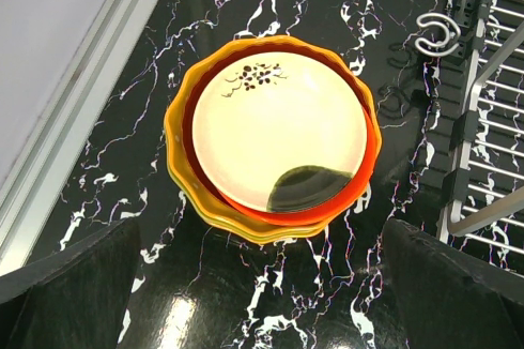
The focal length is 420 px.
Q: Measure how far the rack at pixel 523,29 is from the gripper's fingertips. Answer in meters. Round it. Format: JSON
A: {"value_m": 0.29}
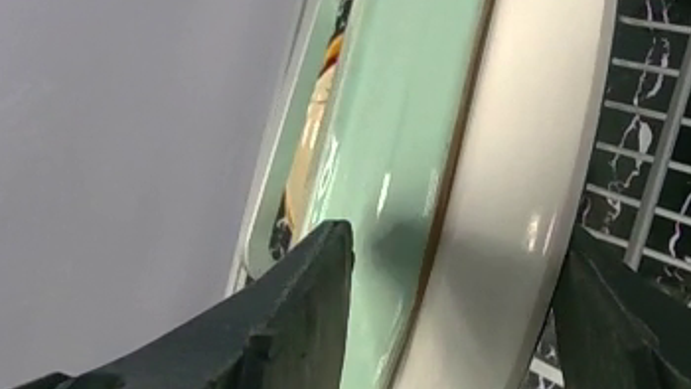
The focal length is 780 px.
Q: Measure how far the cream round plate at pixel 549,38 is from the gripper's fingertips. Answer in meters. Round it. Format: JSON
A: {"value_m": 0.04}
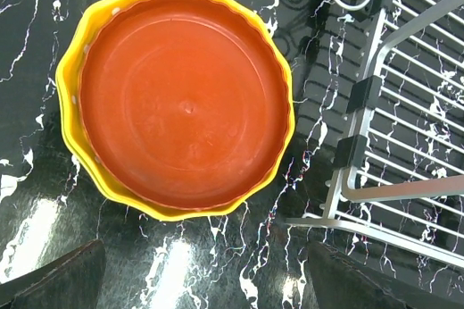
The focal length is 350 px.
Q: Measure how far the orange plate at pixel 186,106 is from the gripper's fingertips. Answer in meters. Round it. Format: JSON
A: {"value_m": 0.18}
